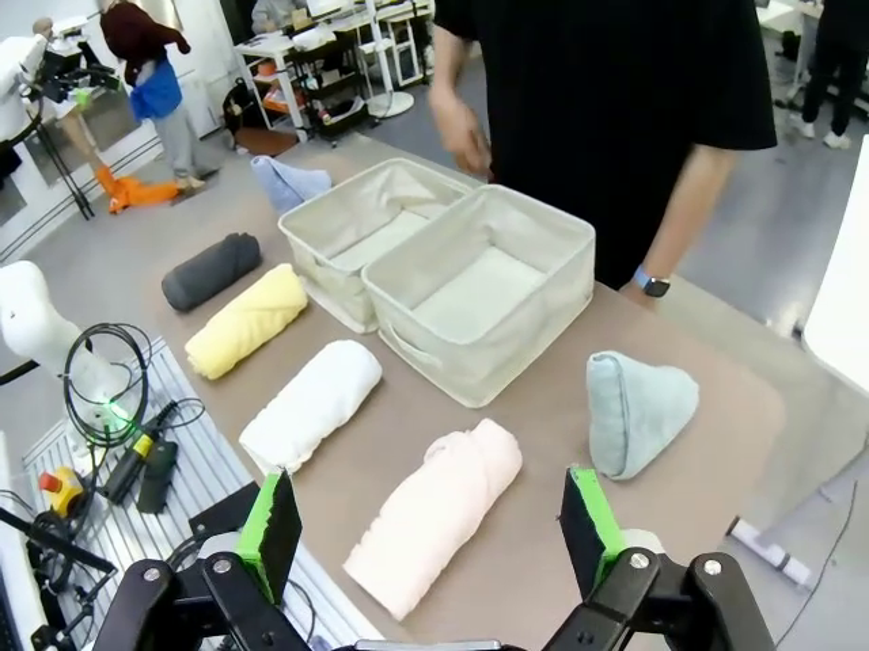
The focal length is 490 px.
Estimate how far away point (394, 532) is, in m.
0.495
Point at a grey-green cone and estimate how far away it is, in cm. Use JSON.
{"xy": [636, 410], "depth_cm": 48.0}
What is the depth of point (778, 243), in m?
2.022
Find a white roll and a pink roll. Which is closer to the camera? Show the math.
White roll: at (314, 406), depth: about 62.3 cm
Pink roll: at (435, 516), depth: about 49.8 cm
Depths: 49.8 < 62.3
Closer: pink roll
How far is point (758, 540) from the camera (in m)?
1.213
